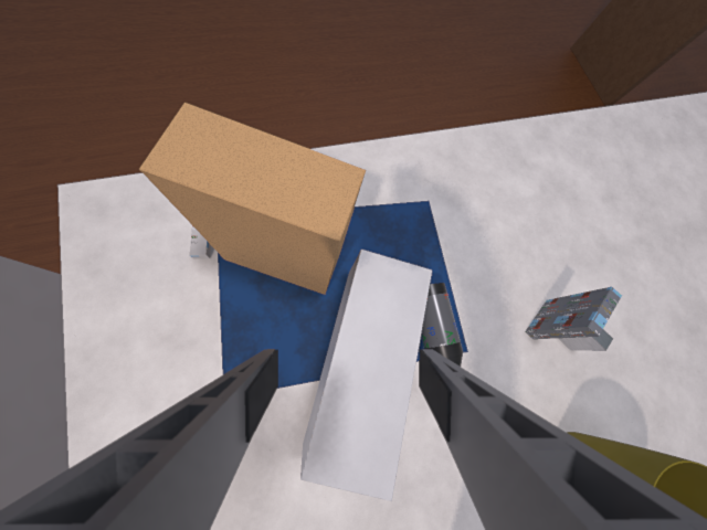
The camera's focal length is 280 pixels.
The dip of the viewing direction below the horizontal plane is 72 deg.
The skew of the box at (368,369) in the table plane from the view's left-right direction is 76 deg.
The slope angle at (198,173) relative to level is 0 deg.
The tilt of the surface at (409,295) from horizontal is 0 deg.
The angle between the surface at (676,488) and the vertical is 3 deg.
